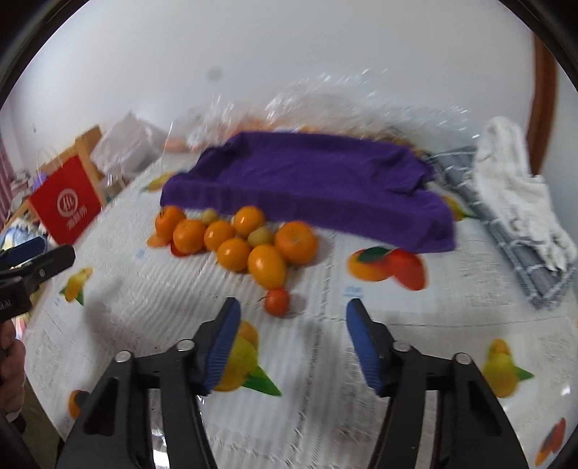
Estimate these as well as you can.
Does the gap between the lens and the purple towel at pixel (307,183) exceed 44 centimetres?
No

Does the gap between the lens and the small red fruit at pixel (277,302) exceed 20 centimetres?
No

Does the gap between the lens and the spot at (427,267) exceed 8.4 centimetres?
Yes

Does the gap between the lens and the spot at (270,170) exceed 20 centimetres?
Yes

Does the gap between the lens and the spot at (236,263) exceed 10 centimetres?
Yes

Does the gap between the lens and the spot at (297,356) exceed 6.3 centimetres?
Yes

